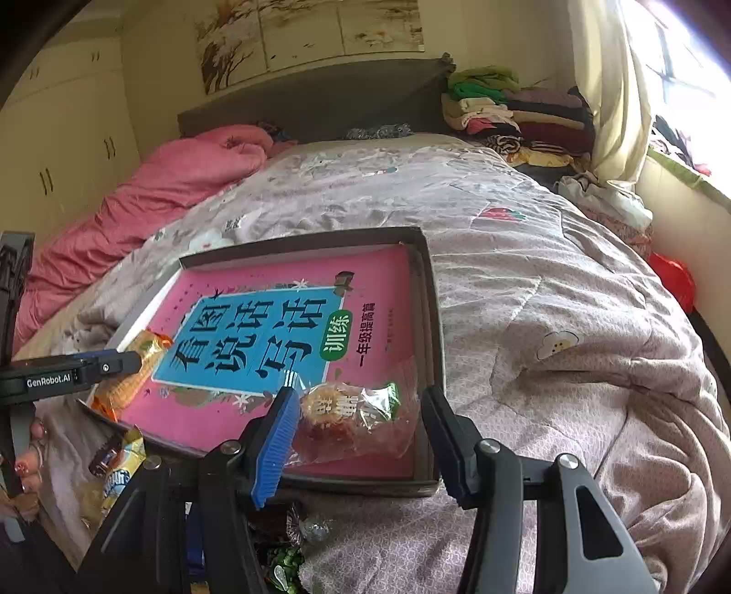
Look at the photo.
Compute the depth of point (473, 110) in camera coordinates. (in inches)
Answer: 44.9 inches.
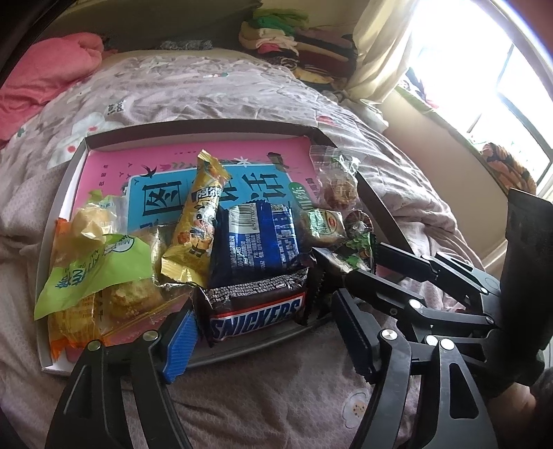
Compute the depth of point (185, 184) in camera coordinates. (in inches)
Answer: 7.2 inches.
